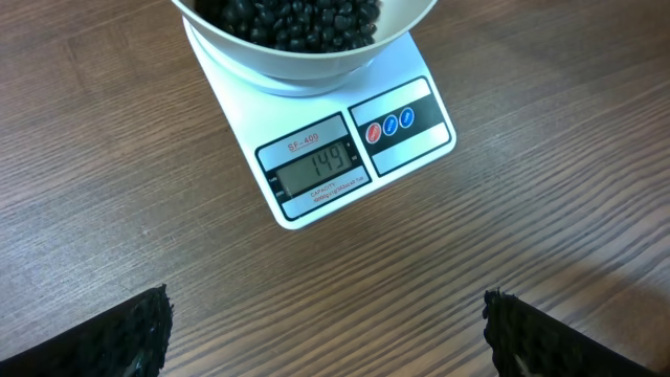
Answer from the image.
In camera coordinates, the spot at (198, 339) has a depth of 9 in.
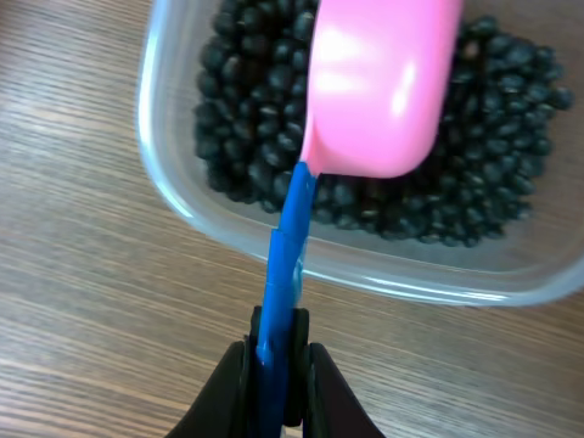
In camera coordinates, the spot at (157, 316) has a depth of 8 in.
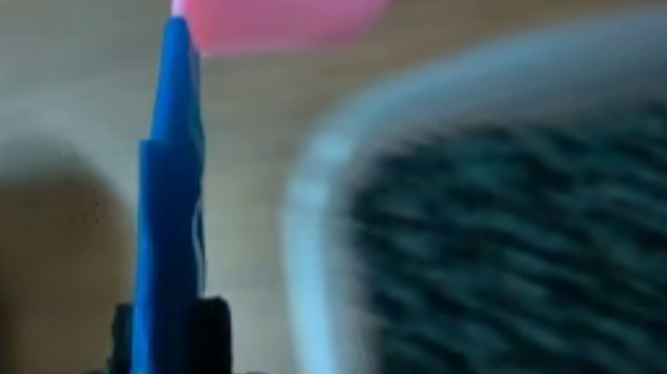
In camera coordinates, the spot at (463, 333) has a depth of 10 in.
